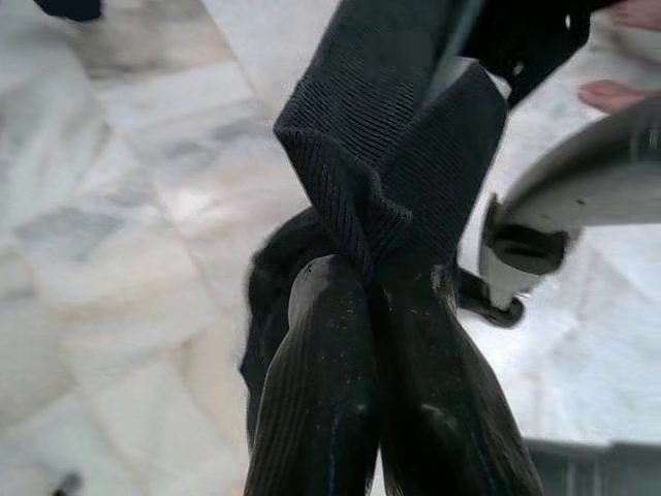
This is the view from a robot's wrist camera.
measured depth of pixel x=445, y=243:
0.103 m
which farther pixel x=514, y=287 or pixel x=235, y=110:
pixel x=235, y=110
pixel x=100, y=138 camera range:
0.864 m
pixel x=177, y=466 depth from viewpoint:
0.672 m
